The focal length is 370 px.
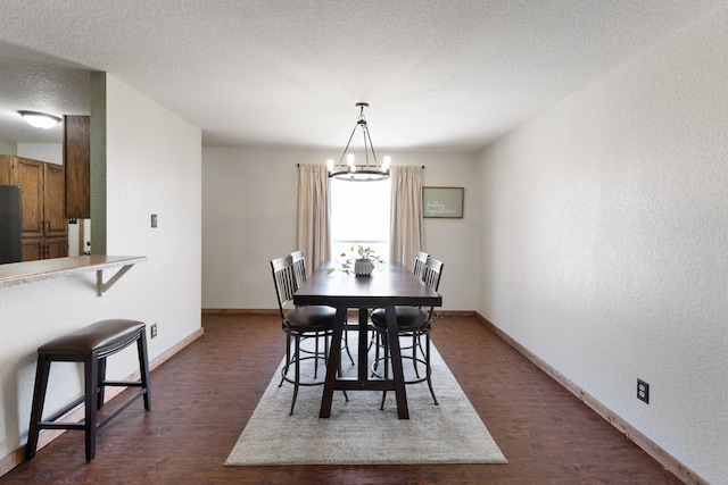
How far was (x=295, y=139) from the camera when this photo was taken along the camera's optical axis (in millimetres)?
4652

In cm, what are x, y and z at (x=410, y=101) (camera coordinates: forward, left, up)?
(324, -40, 124)

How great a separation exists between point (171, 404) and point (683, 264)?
3.34 m

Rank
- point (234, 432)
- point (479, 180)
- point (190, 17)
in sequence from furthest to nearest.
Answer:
point (479, 180), point (234, 432), point (190, 17)

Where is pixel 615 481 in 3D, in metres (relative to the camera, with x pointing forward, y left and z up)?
(1.89, -1.29, -1.22)

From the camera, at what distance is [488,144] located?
485 centimetres

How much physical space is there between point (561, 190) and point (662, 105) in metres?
1.10

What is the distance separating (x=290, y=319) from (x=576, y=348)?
2.22 metres

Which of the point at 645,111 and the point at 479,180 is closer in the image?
the point at 645,111

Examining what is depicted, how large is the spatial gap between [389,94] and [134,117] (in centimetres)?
212

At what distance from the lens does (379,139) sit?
4.63 metres

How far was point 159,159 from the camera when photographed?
3.46m

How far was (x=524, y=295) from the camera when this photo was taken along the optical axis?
381 cm

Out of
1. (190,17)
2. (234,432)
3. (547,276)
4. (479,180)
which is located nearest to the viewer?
(190,17)

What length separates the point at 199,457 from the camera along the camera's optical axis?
81.1 inches

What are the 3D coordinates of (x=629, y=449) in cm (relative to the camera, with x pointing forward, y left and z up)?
(217, -156, -122)

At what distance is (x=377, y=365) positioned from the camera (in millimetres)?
3135

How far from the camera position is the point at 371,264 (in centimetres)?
324

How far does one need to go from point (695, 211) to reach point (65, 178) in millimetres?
4171

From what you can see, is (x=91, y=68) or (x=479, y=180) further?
(x=479, y=180)

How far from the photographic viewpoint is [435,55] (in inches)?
92.8

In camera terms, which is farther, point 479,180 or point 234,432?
point 479,180

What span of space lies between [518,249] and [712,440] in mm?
2378
